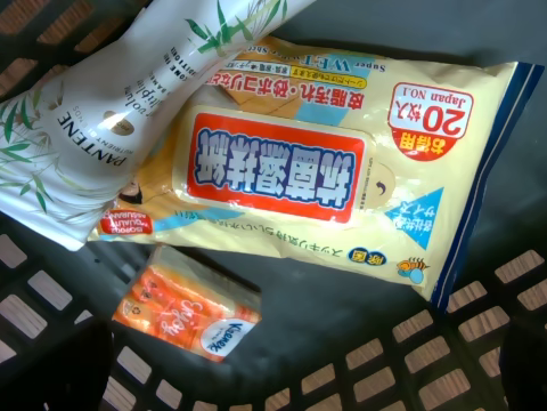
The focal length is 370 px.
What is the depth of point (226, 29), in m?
0.131
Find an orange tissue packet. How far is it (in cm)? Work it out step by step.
Position in the image: (187, 307)
Opposite edges: (136, 279), (242, 337)
Apparent span = sqrt((242 - 136)**2 + (337 - 279)**2) = 121 px
True span ~ 7.1 cm
Distance from the camera = focal length * true span / apparent span = 370 * 7.1 / 121 = 21.7 cm
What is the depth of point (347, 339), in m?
0.252
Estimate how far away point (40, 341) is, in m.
0.195
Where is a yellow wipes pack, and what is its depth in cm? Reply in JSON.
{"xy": [310, 171], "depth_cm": 17.7}
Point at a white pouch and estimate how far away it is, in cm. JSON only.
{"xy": [105, 103], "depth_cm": 13.8}
